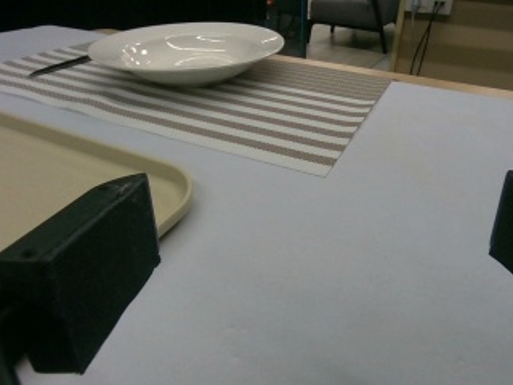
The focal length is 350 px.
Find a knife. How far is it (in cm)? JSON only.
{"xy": [48, 68], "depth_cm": 41.4}
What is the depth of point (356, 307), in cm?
15.6
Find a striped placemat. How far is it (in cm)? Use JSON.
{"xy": [279, 116], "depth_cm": 32.1}
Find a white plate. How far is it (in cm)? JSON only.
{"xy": [189, 53], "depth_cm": 45.0}
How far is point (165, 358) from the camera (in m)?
0.137
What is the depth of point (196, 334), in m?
0.145
